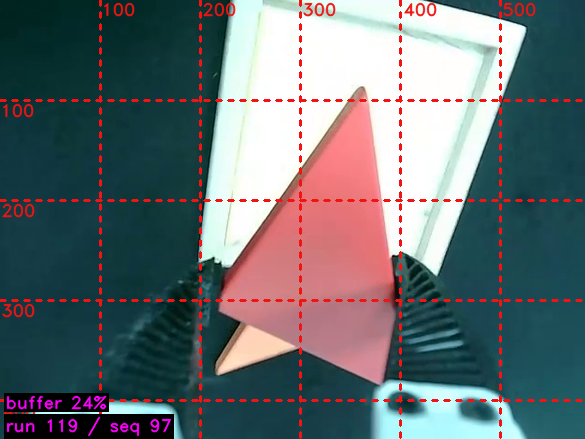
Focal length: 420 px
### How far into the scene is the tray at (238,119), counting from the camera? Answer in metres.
0.172m.

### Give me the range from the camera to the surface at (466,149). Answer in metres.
0.204m.

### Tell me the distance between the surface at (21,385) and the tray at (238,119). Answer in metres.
0.167m.

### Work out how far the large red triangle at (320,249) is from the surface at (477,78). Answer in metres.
0.126m.

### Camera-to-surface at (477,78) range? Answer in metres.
0.191m.

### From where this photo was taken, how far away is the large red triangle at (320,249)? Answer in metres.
0.119m.

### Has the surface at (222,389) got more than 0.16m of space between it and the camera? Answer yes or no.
Yes.

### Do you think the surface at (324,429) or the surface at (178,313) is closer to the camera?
The surface at (178,313).

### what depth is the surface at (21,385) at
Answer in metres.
0.204m.

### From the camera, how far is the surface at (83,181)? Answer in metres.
0.171m.

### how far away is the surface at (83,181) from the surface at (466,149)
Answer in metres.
0.173m.

